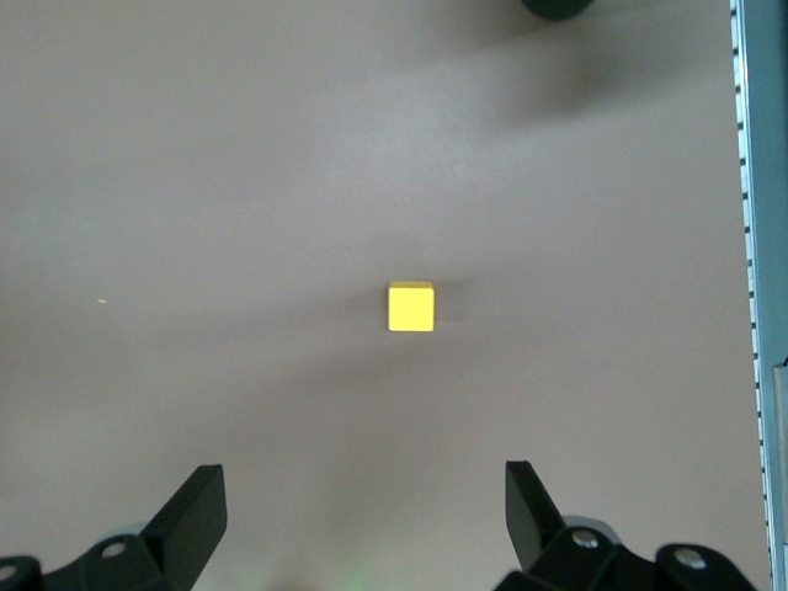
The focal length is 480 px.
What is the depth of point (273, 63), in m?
0.53
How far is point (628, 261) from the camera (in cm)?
56.5
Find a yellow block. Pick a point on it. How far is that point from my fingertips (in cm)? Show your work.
Where the fingertips would meet: at (365, 470), depth ≈ 16.4 cm
Yellow block: at (411, 298), depth ≈ 53.4 cm
Ahead = object depth - fingertip depth = 53.4 - 16.4 = 37.0 cm
Right of the fingertips ≈ 2.7 cm
Down from the fingertips ≈ -5.8 cm
Total distance = √(ahead² + right² + down²) = √(37.0² + 2.7² + (-5.8)²) = 37.5 cm
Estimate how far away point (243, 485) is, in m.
0.64
